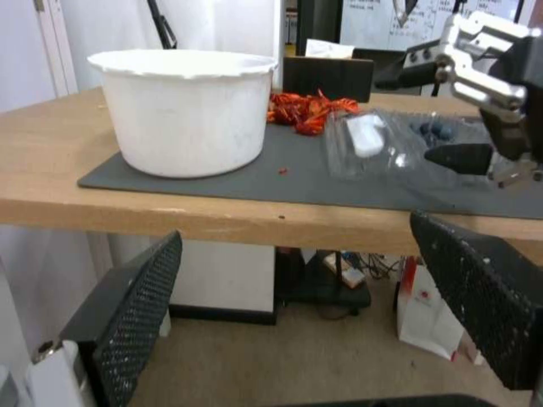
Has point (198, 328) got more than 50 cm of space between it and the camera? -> yes
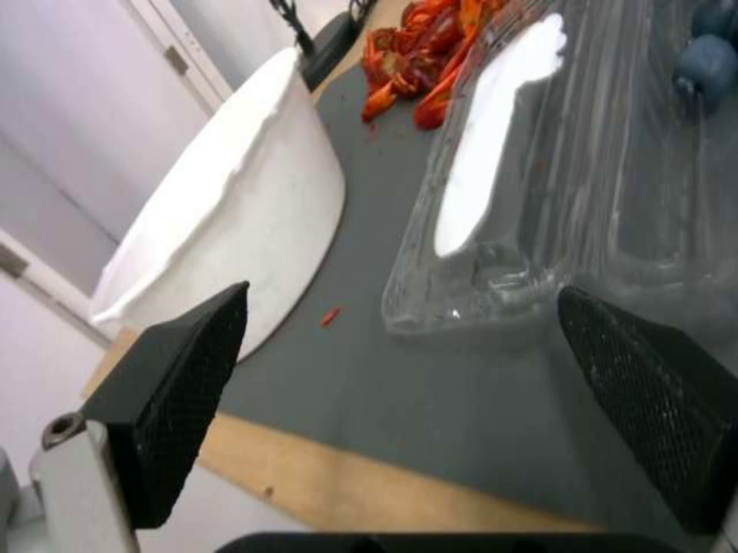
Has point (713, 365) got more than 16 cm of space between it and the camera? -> no
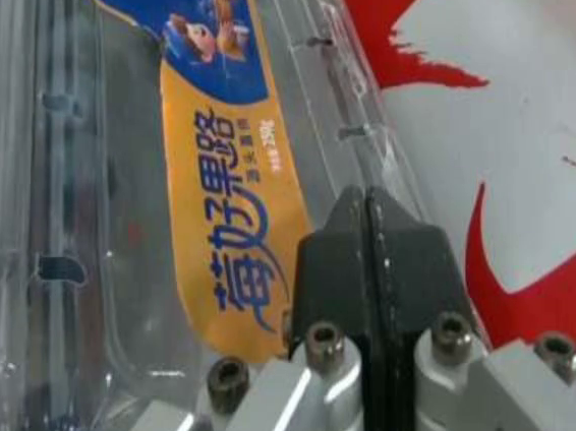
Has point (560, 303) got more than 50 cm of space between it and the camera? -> no
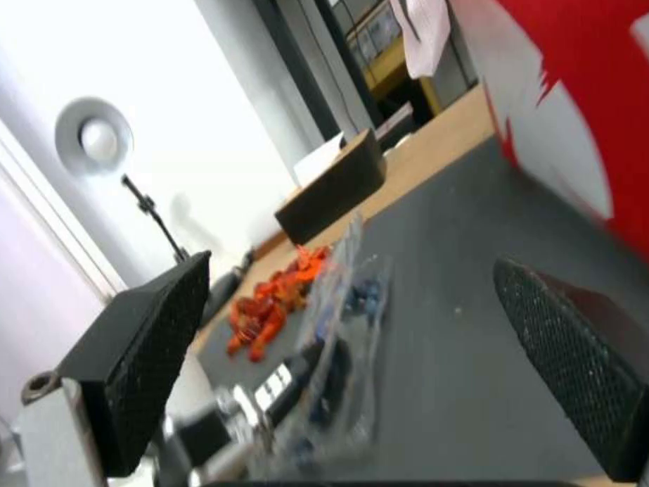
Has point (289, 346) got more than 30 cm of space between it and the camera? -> yes
